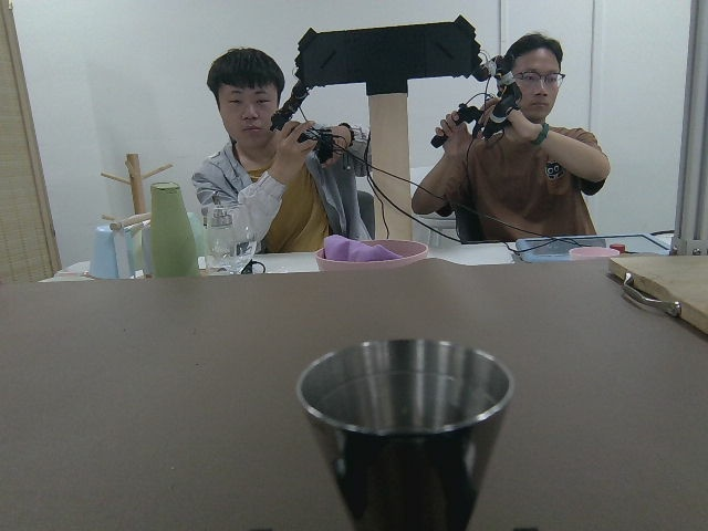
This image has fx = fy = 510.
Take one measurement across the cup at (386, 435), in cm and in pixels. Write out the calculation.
Real size ≈ 3.6 cm
Opposite edges: (315, 435), (496, 435)
Size in pixels = 496 - 315 = 181 px
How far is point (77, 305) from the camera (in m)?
0.628
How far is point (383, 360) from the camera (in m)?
0.136
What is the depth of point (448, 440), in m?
0.094
